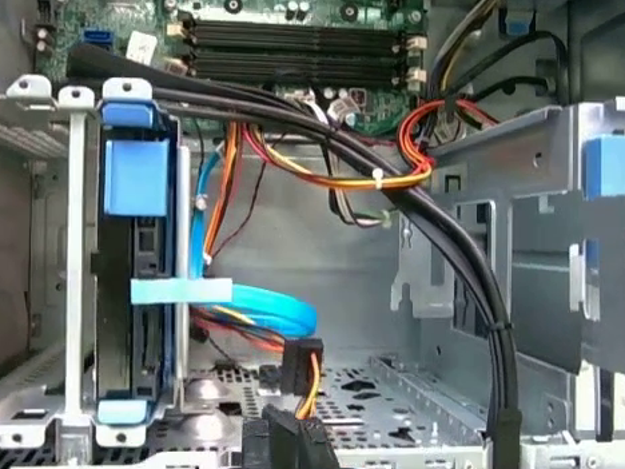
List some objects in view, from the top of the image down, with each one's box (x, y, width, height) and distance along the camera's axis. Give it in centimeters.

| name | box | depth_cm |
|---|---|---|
| red and yellow wire | [204, 123, 39, 134] | 27.4 |
| blue flat cable | [190, 152, 127, 186] | 18.8 |
| red and yellow wire | [194, 306, 90, 48] | 23.9 |
| black power connector | [280, 338, 43, 58] | 20.8 |

